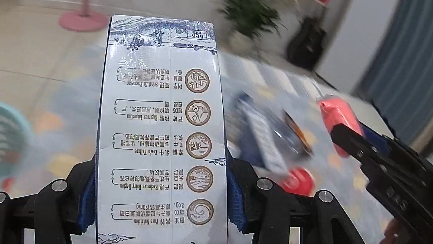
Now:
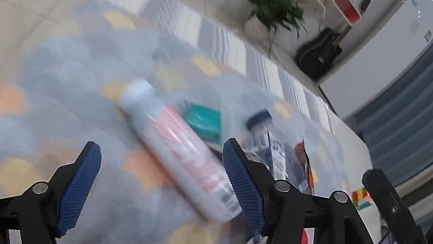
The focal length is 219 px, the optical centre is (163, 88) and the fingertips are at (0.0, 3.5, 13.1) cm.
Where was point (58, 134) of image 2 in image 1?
[91, 136]
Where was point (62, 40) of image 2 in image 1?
[77, 80]
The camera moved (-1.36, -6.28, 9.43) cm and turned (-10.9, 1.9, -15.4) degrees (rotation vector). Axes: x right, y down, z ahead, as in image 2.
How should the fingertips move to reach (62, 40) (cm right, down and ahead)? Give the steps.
Same point in image 1: (77, 80)
Lens distortion: too large to triangulate
Depth ≈ 25.8 cm
Right of the camera ≈ -13.0 cm
Down from the camera ≈ -6.2 cm
From the fingertips = (right, down, depth) − fingertips = (-13.0, -6.2, 25.8) − (0.0, 3.5, 13.1) = (-13.0, -9.7, 12.7) cm
Would closing now pinch that exact spot? no
